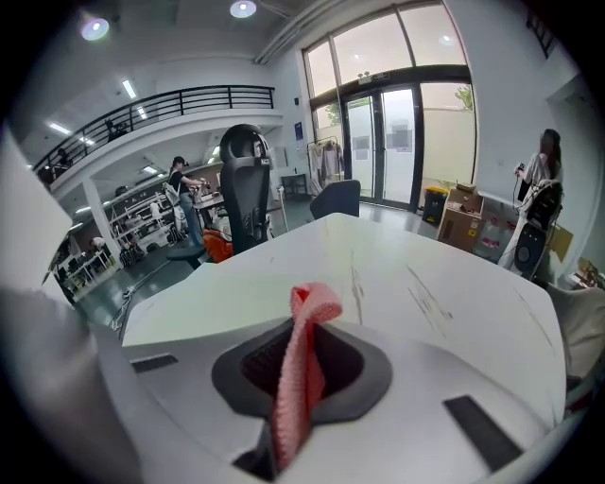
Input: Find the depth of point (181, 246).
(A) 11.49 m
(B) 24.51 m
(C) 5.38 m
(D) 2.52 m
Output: D
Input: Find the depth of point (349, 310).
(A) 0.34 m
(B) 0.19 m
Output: B
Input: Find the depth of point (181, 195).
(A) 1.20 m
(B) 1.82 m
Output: B
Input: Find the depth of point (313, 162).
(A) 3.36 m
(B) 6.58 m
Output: A
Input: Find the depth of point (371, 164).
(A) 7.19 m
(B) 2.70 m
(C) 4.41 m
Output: B
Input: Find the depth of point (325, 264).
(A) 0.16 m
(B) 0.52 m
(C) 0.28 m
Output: C
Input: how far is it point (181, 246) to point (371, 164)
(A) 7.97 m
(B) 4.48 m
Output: B
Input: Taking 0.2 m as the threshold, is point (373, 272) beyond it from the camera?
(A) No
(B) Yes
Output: B
